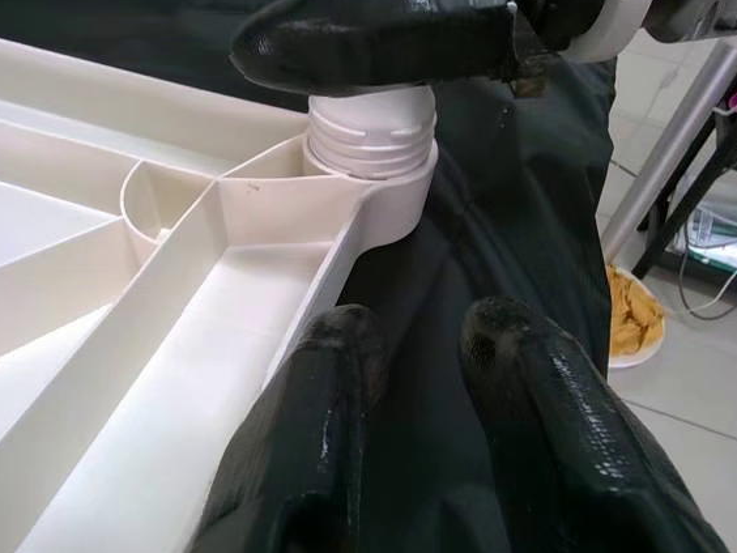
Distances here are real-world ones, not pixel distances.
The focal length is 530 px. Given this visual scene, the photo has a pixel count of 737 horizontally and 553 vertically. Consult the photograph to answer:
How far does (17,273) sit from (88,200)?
62 mm

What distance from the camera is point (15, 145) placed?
0.21 metres

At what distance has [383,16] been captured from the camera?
0.424 feet

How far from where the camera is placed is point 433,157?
0.615 feet

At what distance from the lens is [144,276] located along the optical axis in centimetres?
15.9

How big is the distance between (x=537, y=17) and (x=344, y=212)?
0.09 m

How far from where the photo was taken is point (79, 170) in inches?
8.12

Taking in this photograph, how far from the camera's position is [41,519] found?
13.2 cm

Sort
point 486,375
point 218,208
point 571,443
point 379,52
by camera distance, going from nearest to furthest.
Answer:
point 571,443 → point 486,375 → point 379,52 → point 218,208

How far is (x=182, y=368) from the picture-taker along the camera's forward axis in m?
0.17

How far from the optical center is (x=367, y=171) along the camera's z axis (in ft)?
0.57

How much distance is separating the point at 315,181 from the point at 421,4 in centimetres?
7.2

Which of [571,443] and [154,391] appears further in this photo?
[154,391]

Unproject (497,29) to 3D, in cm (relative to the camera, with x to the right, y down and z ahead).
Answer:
(3.3, -6.4, 13.7)

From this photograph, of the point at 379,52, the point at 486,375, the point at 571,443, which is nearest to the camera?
the point at 571,443

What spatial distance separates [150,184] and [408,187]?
0.325 ft

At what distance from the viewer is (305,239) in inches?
7.97

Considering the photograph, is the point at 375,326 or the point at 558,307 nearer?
the point at 375,326

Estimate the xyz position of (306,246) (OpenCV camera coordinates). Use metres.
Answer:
(-0.023, -0.011, 0.202)

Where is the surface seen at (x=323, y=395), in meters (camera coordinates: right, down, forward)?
(-0.006, 0.015, 0.068)

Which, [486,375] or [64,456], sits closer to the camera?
[486,375]

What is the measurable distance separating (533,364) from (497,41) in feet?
0.33

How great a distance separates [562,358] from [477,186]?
0.630 feet
